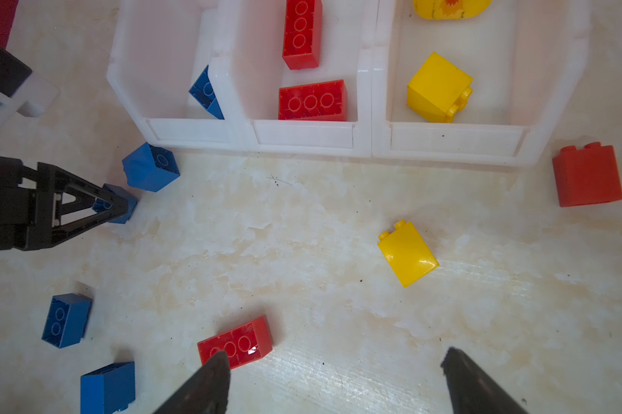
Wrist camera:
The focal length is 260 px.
To centre the yellow square brick at pixel (406, 252) in the photo, should the camera be panned right or left? -> Right.
Suppose the robot wants the small red square lego at pixel (587, 170) to leave its view as fast as possible. Should it rotate the camera right or left? -> Left.
Could the gripper sweep through the whole right half of the photo and hit the yellow square brick at pixel (406, 252)? -> Yes.
If this photo were printed as a transparency, would the small red square lego at pixel (587, 170) appear on the left or right when viewed face-up? -> Right.
If air were blown at the four-stud yellow brick at pixel (439, 88) from the photo's middle outward, which way would the four-stud yellow brick at pixel (439, 88) be pushed, left or right? -> Right.
